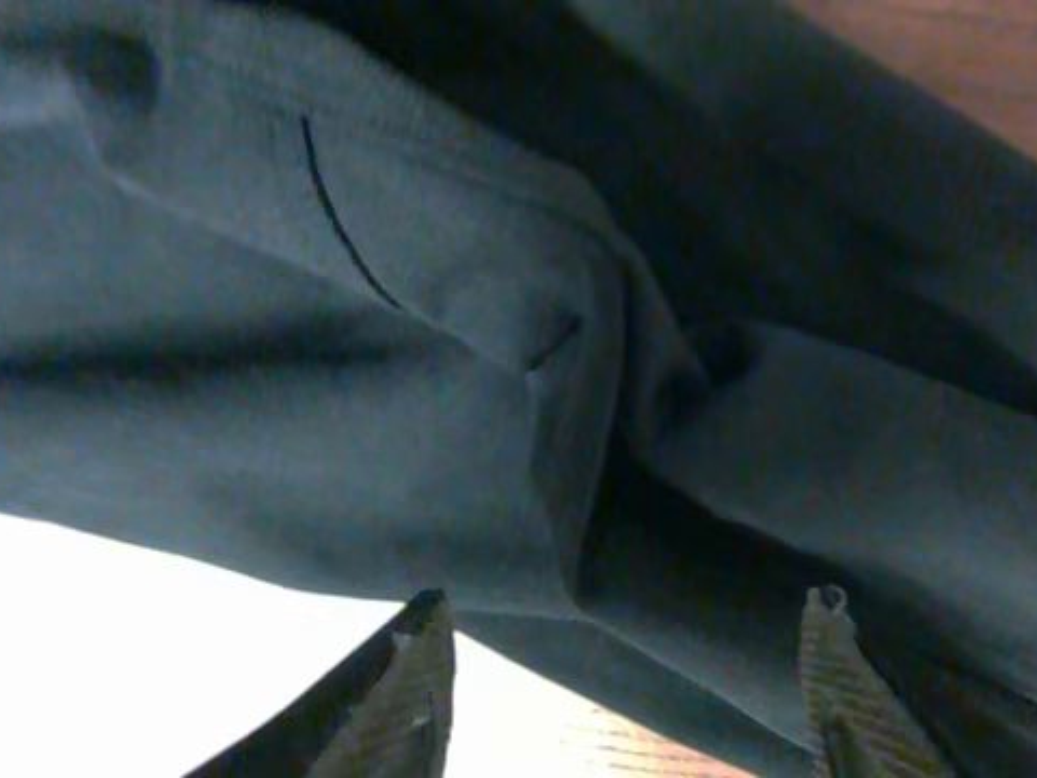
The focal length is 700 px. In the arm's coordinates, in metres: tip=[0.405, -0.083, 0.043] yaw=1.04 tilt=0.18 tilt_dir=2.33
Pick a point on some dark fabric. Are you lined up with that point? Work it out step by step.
Dark fabric: pixel (329, 366)
Spot straight below the gripper: (613, 539)
Error right in the image ~ -0.050 m
Error up in the image ~ 0.030 m
Image right, in the arm's axes = (cos(yaw), sin(yaw)) = (cos(1.04), sin(1.04)) = (0.506, 0.862)
Image up, in the arm's axes = (-sin(yaw), cos(yaw)) = (-0.862, 0.506)
Move = error right * image right + error up * image up = -0.050 * (0.506, 0.862) + 0.030 * (-0.862, 0.506) = (-0.051, -0.028) m
Goal = tip + move = (0.405, -0.083) + (-0.051, -0.028) = (0.354, -0.111) m
Distance to move = sqrt((-0.051)**2 + (-0.028)**2) = 0.058 m
Lined up (within 0.02 m)? 0.058 >= 0.02, so no
